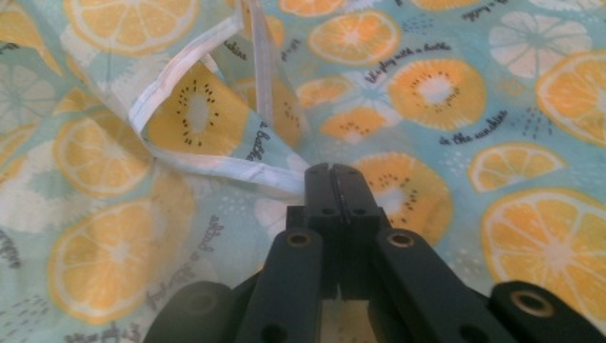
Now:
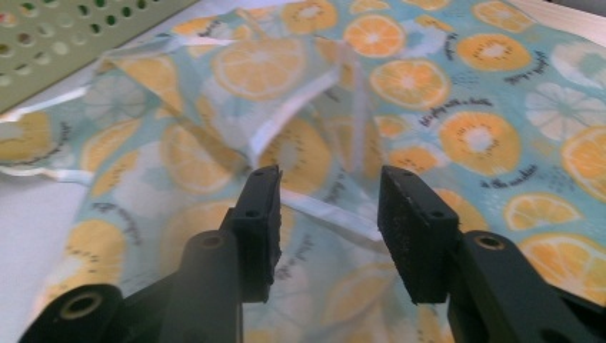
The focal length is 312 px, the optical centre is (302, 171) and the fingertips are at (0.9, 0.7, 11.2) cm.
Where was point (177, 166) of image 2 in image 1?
[79, 167]
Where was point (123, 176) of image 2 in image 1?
[3, 187]
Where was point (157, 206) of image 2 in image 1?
[47, 216]
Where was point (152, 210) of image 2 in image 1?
[38, 223]
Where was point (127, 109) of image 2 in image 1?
[32, 106]
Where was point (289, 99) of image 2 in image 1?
[180, 52]
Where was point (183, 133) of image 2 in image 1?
[91, 128]
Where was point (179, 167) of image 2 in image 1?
[81, 169]
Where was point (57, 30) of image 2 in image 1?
out of view
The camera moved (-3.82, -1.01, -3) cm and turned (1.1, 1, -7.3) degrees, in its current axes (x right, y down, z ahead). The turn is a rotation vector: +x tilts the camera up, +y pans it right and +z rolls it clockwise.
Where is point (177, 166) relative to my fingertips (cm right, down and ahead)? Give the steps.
Same point in image 1: (79, 167)
Lens distortion: small
Corrected for the turn = (79, 167) rotated by (-1.1, -1, 7.3) degrees = (73, 144)
Disparity in x = 73 − 177 = -104 px
Pixels from centre = 73 − 302 = -229 px
Depth = (focal length × move right − pixels from centre × move ahead) ÷ disparity = (312 × (-3.82) − (-229) × (-3)) ÷ (-104) = (-1191.84 − 687) ÷ (-104) = -1878.84 ÷ (-104) = 18.1 cm
Right of the camera = (x − centre x) × depth ÷ focal length = (177 − 302) × 18.1 ÷ 312 = -7.3 cm
Down from the camera = (y − centre y) × depth ÷ focal length = (166 − 171) × 18.1 ÷ 312 = -0.3 cm
From the fingertips = (right, down, depth) − fingertips = (-7.3, -0.3, 18.1) − (0.9, 0.7, 11.2) = (-8.2, -1.0, 6.9) cm
Between the fingers? no
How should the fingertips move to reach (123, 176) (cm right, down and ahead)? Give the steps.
Same point in image 1: (3, 187)
Lens distortion: small
Corrected for the turn = (3, 187) rotated by (-1.1, -1, 7.3) degrees = (-8, 154)
Disparity in x = -8 − 123 = -131 px
Pixels from centre = -8 − 302 = -310 px
Depth = (focal length × move right − pixels from centre × move ahead) ÷ disparity = (312 × (-3.82) − (-310) × (-3)) ÷ (-131) = (-1191.84 − 930) ÷ (-131) = -2121.84 ÷ (-131) = 16.2 cm
Right of the camera = (x − centre x) × depth ÷ focal length = (123 − 302) × 16.2 ÷ 312 = -9.3 cm
Down from the camera = (y − centre y) × depth ÷ focal length = (176 − 171) × 16.2 ÷ 312 = 0.3 cm
From the fingertips = (right, down, depth) − fingertips = (-9.3, 0.3, 16.2) − (0.9, 0.7, 11.2) = (-10.2, -0.4, 5.0) cm
Between the fingers? no
